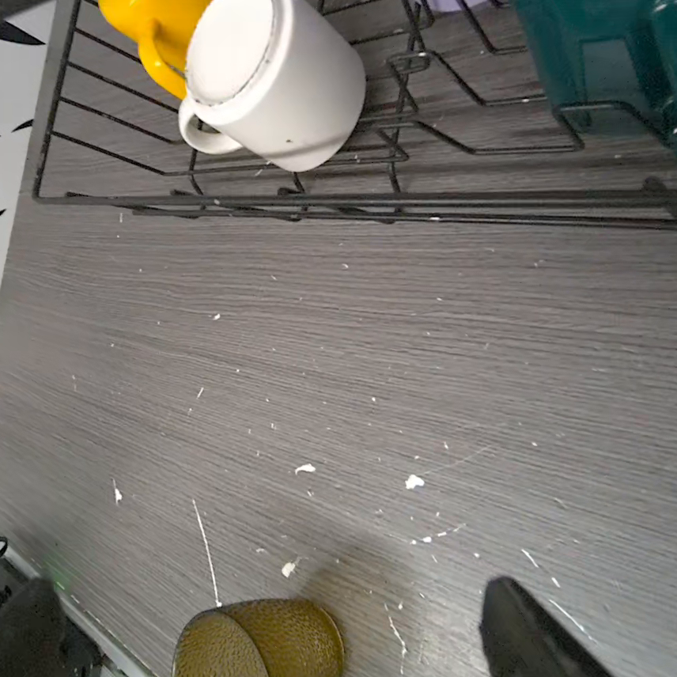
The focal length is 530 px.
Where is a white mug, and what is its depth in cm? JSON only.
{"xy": [272, 68], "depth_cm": 27.4}
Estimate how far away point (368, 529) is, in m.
0.31
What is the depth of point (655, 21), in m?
0.16
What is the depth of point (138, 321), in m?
0.48
